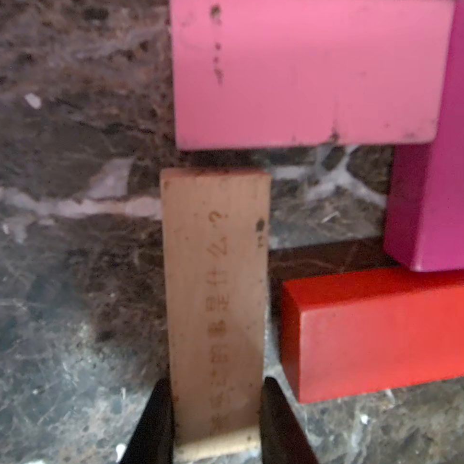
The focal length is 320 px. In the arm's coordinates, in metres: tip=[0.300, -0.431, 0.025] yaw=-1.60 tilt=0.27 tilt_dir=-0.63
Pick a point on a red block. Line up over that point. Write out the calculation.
Red block: at (389, 327)
Spot straight below the gripper: (216, 395)
Gap right in the image ≈ 0.045 m
Gap up in the image ≈ 0.022 m
Image right, in the arm's axes = (cos(yaw), sin(yaw)) = (cos(-1.60), sin(-1.60)) = (-0.029, -1.000)
Image up, in the arm's axes = (-sin(yaw), cos(yaw)) = (1.000, -0.029)
Move = gap right * image right + gap up * image up = 0.045 * (-0.029, -1.000) + 0.022 * (1.000, -0.029) = (0.021, -0.046) m
New position = tip + move = (0.300, -0.431) + (0.021, -0.046) = (0.321, -0.477) m
Distance to move = sqrt(0.021^2 + (-0.046)^2) = 0.051 m
Lined up already (within 0.02 m)? 0.051 >= 0.02, so no
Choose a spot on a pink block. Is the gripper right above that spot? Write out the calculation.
Pink block: at (296, 68)
Spot straight below the gripper: (216, 395)
Gap right in the image ≈ 0.016 m
Gap up in the image ≈ 0.083 m
Image right, in the arm's axes = (cos(yaw), sin(yaw)) = (cos(-1.60), sin(-1.60)) = (-0.029, -1.000)
Image up, in the arm's axes = (-sin(yaw), cos(yaw)) = (1.000, -0.029)
Move = gap right * image right + gap up * image up = 0.016 * (-0.029, -1.000) + 0.083 * (1.000, -0.029) = (0.083, -0.018) m
New position = tip + move = (0.300, -0.431) + (0.083, -0.018) = (0.383, -0.449) m
Distance to move = sqrt(0.083^2 + (-0.018)^2) = 0.085 m
Lined up (within 0.02 m)? 0.085 >= 0.02, so no
